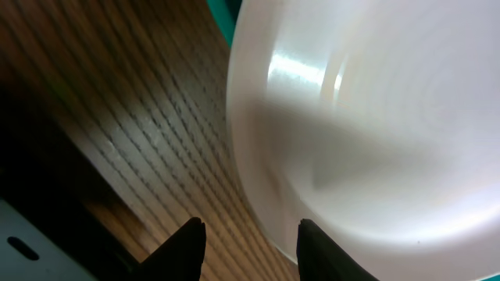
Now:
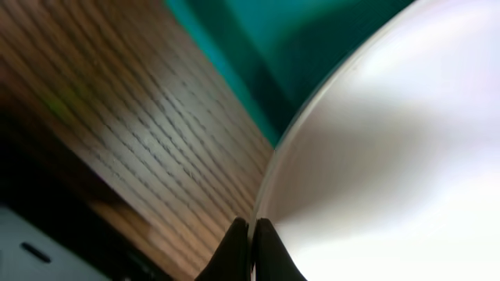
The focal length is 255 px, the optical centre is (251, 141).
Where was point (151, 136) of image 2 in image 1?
[161, 137]
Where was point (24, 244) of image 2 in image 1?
[12, 239]
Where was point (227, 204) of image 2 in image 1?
[226, 210]
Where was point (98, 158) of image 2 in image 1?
[101, 153]
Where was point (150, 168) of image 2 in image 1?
[155, 168]
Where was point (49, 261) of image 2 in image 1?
[37, 258]
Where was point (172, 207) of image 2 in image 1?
[170, 209]
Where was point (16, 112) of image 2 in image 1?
[21, 97]
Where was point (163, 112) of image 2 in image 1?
[179, 114]
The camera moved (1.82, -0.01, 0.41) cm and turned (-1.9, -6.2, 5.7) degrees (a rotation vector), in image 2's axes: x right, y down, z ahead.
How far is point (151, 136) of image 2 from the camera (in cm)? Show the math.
In image 1: (161, 137)
Lens distortion: small
Without the rotation = (161, 137) rotated by (1.9, 6.2, -5.7) degrees = (191, 136)
Disparity in x = 191 - 151 = 40 px
Pixels from centre = 191 - 251 = -60 px
Depth = (focal length × move right - pixels from centre × move ahead) / disparity = (255 × 1.82 - (-60) × 0.41) / 40 = (464.1 - (-24.6)) / 40 = 488.7 / 40 = 12.2 cm
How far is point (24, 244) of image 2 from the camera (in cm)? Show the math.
In image 1: (12, 239)
Lens distortion: small
Without the rotation = (12, 239) rotated by (1.9, 6.2, -5.7) degrees = (71, 241)
Disparity in x = 71 - 24 = 47 px
Pixels from centre = 71 - 251 = -180 px
Depth = (focal length × move right - pixels from centre × move ahead) / disparity = (255 × 1.82 - (-180) × 0.41) / 47 = (464.1 - (-73.8)) / 47 = 537.9 / 47 = 11.4 cm
